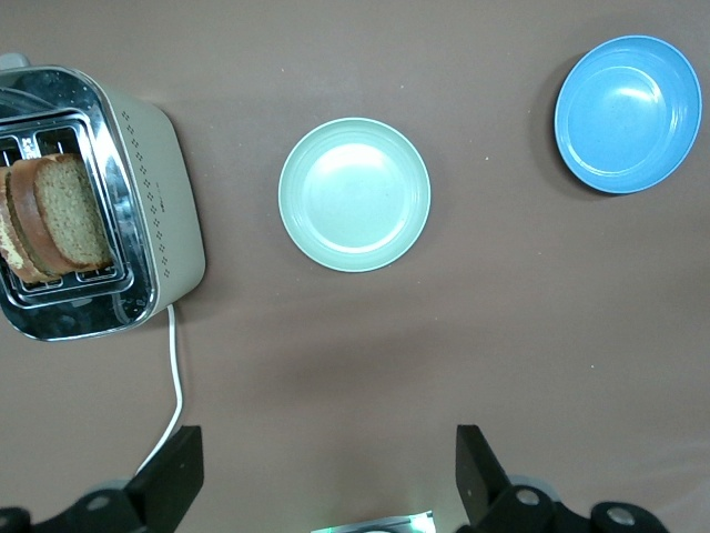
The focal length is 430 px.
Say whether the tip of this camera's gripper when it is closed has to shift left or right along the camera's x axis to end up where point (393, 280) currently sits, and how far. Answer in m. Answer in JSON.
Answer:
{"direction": "right", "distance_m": 0.059}

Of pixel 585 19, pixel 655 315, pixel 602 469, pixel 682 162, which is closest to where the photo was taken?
pixel 585 19

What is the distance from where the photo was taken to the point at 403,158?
1.849 ft

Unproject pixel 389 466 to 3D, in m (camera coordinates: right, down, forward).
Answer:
(0.048, 0.302, 0.660)

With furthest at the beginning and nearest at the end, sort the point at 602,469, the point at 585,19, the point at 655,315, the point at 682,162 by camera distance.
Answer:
the point at 602,469 > the point at 655,315 > the point at 682,162 > the point at 585,19

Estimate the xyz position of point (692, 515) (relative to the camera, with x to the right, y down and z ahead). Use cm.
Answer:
(54.7, 40.0, 70.1)

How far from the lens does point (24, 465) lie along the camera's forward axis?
0.631 meters

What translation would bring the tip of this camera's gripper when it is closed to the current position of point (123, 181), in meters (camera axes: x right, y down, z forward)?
(-0.208, -0.146, 0.232)

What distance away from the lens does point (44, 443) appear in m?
0.626

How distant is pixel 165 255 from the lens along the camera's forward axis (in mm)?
446

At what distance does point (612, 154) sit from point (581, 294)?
0.199m

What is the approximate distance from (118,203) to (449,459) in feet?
1.882

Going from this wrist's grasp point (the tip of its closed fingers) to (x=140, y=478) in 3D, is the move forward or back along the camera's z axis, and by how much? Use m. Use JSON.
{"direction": "back", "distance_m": 0.049}

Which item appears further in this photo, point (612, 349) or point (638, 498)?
point (638, 498)

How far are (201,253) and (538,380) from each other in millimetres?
520

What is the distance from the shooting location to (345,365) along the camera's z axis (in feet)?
2.058

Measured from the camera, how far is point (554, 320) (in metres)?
0.630

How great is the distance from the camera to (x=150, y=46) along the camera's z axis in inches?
21.18

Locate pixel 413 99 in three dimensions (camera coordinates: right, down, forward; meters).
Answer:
(0.072, -0.227, 0.565)

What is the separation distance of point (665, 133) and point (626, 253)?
0.168 meters

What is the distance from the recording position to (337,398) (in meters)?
0.636

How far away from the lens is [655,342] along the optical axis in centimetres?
64.4

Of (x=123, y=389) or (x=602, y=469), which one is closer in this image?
(x=123, y=389)

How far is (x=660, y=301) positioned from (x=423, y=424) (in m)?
0.398

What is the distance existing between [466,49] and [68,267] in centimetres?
52.3

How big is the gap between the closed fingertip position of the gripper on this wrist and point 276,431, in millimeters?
520

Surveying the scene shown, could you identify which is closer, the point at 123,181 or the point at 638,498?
the point at 123,181
